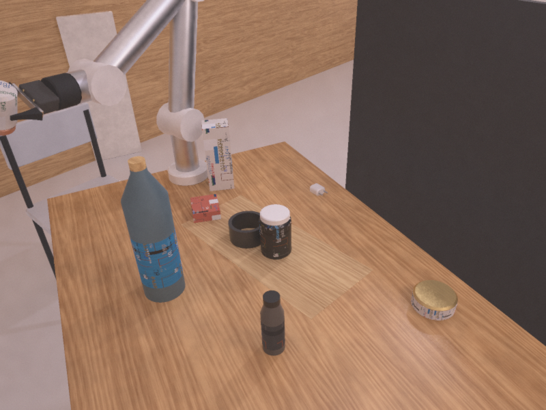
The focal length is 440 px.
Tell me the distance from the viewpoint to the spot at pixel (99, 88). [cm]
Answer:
around 101.2 cm
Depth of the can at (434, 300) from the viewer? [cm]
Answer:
around 85.4 cm
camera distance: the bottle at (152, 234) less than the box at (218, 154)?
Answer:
yes
